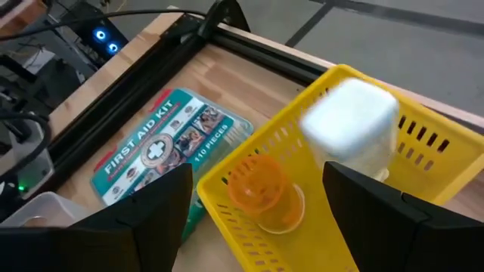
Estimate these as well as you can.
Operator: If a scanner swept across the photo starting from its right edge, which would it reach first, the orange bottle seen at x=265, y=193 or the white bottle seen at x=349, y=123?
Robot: The white bottle.
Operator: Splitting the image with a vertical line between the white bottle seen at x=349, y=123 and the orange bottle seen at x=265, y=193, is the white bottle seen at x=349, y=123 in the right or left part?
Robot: Right.
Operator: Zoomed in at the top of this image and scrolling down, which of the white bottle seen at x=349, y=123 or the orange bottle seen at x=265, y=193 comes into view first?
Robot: The white bottle.
